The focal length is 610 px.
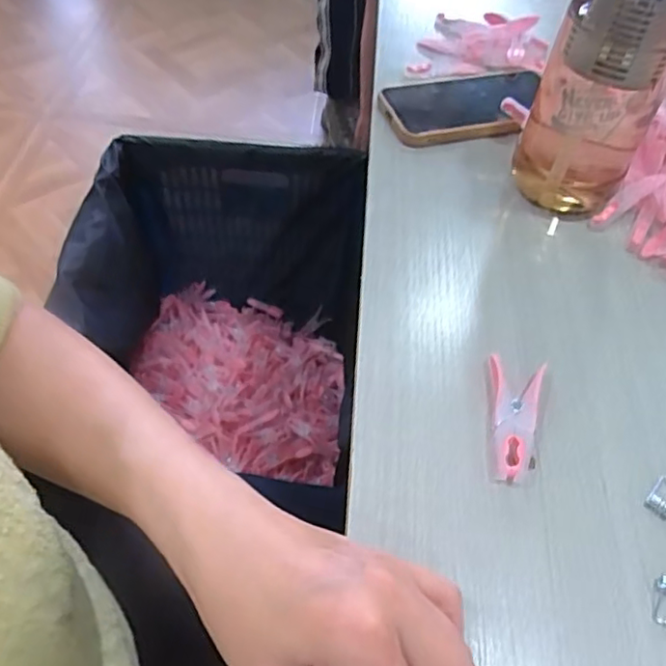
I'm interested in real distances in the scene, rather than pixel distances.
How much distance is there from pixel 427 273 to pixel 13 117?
164.3cm

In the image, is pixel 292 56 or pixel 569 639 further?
pixel 292 56

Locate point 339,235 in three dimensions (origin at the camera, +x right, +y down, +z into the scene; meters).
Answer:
(0.012, -0.179, 1.138)

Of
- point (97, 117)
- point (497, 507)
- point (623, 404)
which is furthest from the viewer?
point (97, 117)

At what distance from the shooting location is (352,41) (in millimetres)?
1501

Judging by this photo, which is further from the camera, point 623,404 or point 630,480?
point 623,404

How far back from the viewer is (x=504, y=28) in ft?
1.980

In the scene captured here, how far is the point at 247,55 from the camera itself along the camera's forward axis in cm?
198.8

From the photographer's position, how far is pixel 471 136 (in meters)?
0.514

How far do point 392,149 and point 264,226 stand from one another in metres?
0.705

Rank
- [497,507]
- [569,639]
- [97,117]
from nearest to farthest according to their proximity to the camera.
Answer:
[569,639]
[497,507]
[97,117]

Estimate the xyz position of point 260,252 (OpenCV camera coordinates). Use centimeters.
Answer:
(-14.5, -15.9, 123.3)

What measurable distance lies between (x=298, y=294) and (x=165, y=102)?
3.040 ft

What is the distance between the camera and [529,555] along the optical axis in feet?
0.974

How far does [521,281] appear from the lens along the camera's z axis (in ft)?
1.367

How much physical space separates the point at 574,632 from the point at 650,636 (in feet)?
0.116

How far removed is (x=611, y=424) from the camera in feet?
1.145

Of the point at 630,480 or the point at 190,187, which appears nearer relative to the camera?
the point at 630,480

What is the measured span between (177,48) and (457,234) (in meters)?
1.867

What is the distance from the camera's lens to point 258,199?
114.4 centimetres

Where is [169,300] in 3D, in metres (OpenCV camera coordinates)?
(-0.328, -0.063, 1.238)

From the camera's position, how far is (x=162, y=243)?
124.8 centimetres

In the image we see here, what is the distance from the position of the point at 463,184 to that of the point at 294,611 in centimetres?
35.8
